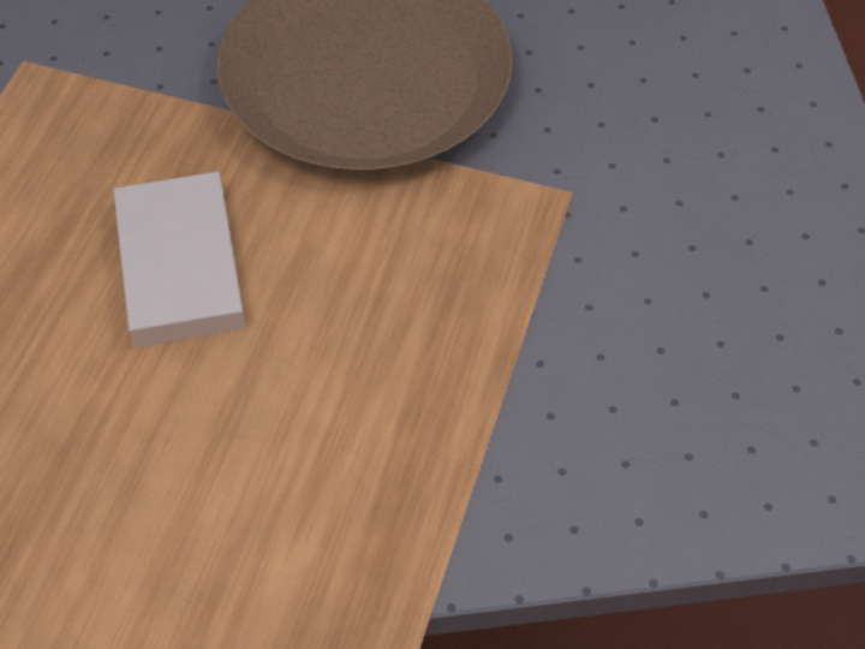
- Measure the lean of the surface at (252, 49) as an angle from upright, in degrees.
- 55°
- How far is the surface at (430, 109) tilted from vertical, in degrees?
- 90°
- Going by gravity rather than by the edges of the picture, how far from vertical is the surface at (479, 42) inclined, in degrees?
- 55°
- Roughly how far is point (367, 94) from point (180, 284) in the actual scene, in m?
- 0.214 m
